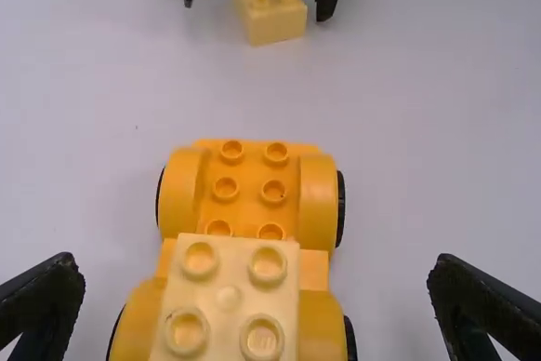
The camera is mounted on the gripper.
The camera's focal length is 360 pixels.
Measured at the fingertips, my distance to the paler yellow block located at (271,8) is 146 millimeters.
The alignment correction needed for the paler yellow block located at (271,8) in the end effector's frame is 10 millimeters right and 51 millimeters up.
